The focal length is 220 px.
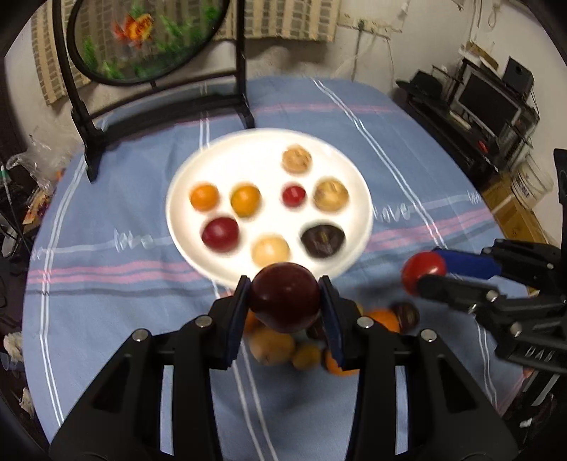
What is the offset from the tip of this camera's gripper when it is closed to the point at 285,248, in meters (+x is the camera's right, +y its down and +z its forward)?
(0.003, -0.011, 0.084)

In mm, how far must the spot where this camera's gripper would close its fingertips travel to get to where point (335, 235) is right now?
115

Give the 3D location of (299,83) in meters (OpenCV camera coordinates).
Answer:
(0.044, -0.377, 0.494)

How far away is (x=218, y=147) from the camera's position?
0.303m

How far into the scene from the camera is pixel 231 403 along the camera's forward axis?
0.499ft

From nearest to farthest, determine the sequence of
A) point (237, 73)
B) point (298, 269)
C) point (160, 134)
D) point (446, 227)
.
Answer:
point (298, 269) → point (446, 227) → point (237, 73) → point (160, 134)

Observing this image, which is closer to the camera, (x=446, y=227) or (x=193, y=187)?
(x=193, y=187)

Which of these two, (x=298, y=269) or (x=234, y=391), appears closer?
(x=298, y=269)

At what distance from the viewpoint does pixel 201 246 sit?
23.3 cm

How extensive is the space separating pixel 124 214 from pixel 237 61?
1.075 feet

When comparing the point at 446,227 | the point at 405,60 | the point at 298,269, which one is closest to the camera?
the point at 298,269

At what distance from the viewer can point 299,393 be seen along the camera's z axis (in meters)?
0.164

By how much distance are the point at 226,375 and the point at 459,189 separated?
492 millimetres

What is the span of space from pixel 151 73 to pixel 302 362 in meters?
0.481

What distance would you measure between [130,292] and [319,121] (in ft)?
1.402

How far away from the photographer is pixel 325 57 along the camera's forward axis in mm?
851

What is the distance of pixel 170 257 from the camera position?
23.2 cm

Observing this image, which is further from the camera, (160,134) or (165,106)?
(160,134)

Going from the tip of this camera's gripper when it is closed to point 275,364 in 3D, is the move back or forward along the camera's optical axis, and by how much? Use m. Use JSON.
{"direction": "forward", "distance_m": 0.050}

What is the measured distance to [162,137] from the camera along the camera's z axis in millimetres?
358

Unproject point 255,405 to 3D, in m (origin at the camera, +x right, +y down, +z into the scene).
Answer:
(-0.026, 0.172, 0.153)

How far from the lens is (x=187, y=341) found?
64mm

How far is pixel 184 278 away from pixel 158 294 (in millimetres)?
36

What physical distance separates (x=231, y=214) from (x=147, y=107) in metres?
0.439

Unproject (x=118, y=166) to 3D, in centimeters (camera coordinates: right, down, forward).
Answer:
(-31.1, -10.9, 31.2)

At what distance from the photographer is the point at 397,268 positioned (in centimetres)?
24.1

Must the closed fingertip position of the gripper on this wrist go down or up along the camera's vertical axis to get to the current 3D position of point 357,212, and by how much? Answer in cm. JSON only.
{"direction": "up", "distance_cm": 5.0}
